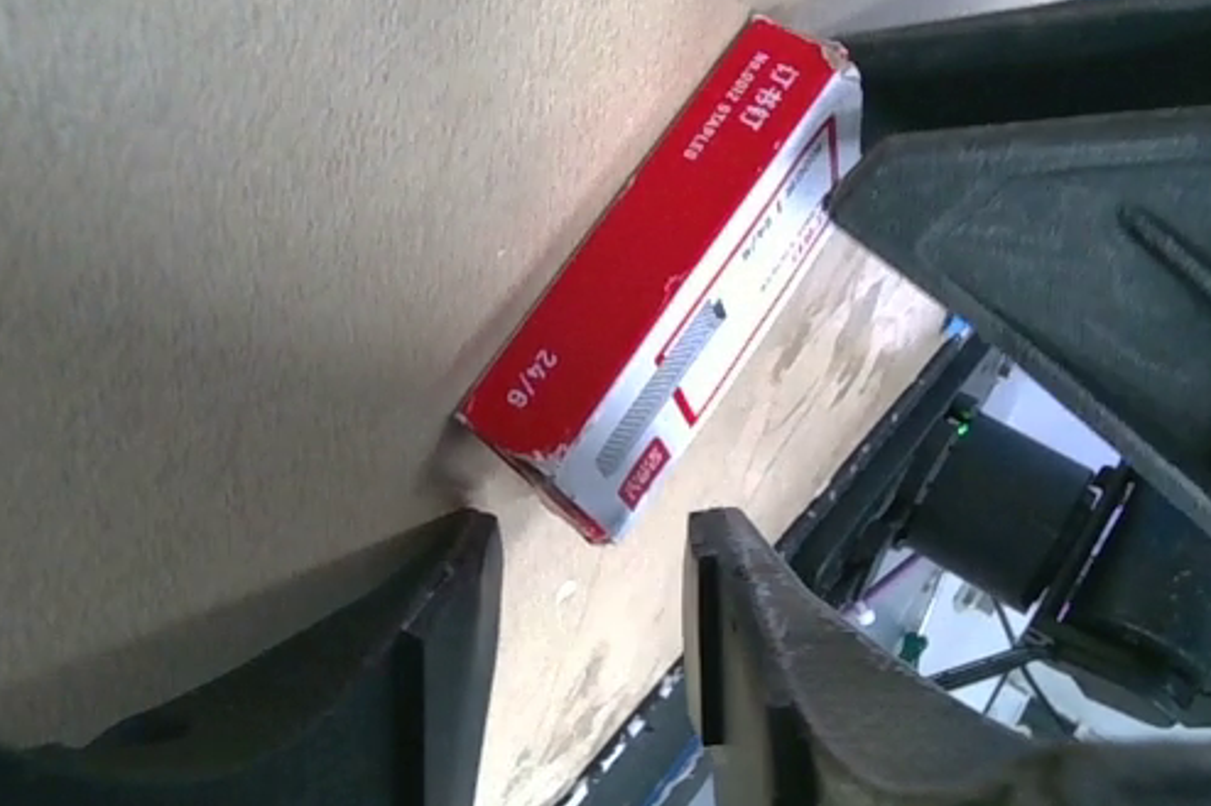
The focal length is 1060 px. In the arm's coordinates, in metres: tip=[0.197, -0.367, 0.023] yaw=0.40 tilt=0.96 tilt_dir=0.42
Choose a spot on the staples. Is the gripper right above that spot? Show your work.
Staples: pixel (665, 327)
Spot straight below the gripper: (605, 531)
Offset right in the image ≈ 0.014 m
Offset up in the image ≈ 0.030 m
Image right, in the arm's axes = (cos(yaw), sin(yaw)) = (cos(0.40), sin(0.40)) = (0.921, 0.389)
Image up, in the arm's axes = (-sin(yaw), cos(yaw)) = (-0.389, 0.921)
Move = offset right × image right + offset up × image up = 0.014 × (0.921, 0.389) + 0.030 × (-0.389, 0.921) = (0.001, 0.033) m
Target = tip + move = (0.197, -0.367) + (0.001, 0.033) = (0.198, -0.334) m
Length of the move = √(0.001² + 0.033²) = 0.033 m
Lined up (within 0.02 m)? 0.033 ≥ 0.02, so no
